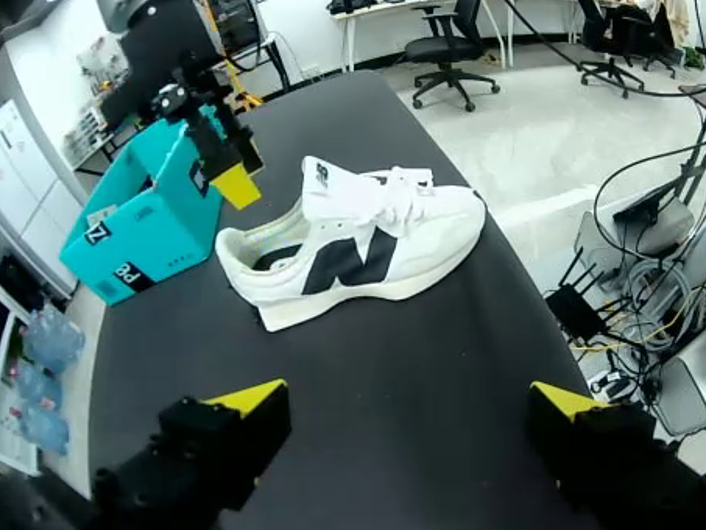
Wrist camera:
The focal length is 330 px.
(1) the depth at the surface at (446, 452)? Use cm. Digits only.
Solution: 24.1
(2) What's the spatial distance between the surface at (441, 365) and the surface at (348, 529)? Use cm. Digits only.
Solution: 18.1
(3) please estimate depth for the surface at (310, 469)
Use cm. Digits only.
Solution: 26.4
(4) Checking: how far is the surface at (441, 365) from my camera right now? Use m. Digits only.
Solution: 0.291
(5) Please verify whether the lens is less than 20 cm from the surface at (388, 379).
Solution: No.
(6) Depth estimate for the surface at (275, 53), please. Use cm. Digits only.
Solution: 243.0
